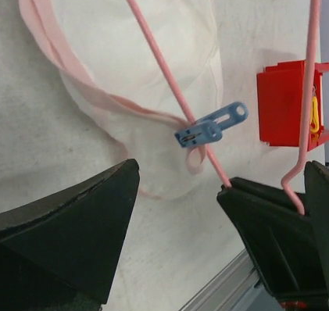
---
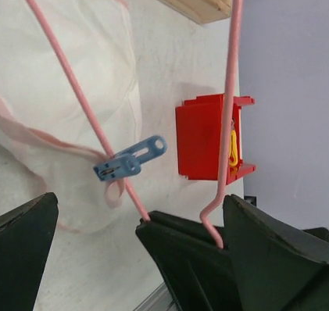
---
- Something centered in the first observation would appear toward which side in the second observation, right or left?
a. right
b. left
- b.
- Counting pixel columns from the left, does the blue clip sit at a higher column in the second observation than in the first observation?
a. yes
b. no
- b.
